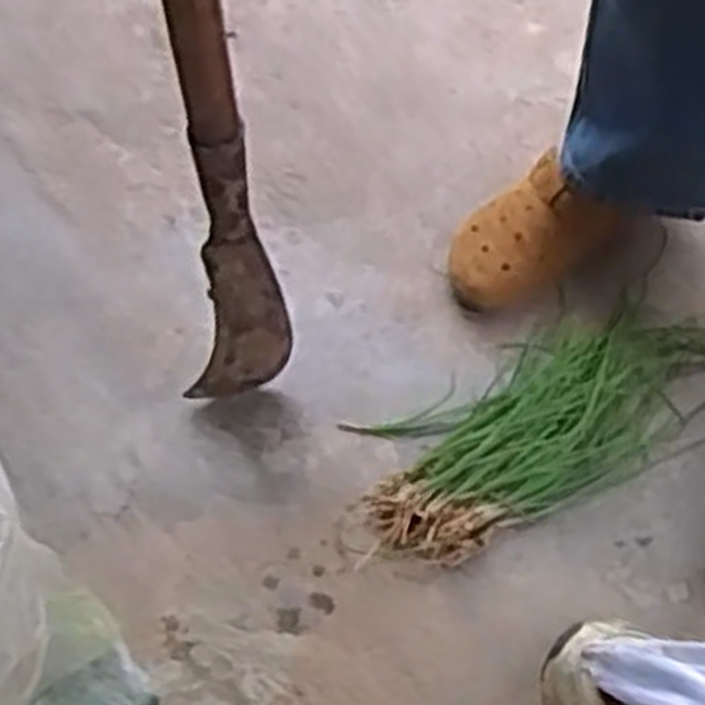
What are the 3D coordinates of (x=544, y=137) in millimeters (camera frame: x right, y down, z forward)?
(193, -212, 1156)

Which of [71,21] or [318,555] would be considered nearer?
[318,555]

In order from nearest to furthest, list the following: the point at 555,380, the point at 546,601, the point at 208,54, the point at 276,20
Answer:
the point at 208,54, the point at 546,601, the point at 555,380, the point at 276,20

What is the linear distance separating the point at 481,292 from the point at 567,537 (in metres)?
0.238

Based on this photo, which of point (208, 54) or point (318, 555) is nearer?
point (208, 54)

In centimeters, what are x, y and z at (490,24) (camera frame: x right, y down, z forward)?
(15.4, -35.7, 128.7)

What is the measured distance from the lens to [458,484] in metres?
0.909

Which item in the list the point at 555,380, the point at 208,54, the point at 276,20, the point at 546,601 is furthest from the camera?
the point at 276,20

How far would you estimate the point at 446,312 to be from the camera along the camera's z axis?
1035mm

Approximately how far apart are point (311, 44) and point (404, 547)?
63.5cm

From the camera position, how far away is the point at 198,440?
0.986m

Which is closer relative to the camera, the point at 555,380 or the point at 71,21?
the point at 555,380

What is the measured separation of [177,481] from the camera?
0.965 meters

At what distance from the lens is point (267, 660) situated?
0.861 metres

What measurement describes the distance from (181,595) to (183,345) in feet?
0.777

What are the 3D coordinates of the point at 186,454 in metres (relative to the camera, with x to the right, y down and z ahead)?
(-0.137, 0.086, 0.979)

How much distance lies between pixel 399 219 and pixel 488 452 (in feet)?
0.946

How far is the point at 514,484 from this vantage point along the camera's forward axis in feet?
2.984

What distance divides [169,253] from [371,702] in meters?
0.484

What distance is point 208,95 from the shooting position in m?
0.722

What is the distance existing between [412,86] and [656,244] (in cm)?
33.4

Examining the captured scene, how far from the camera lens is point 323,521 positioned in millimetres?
926

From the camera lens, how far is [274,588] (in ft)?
2.940
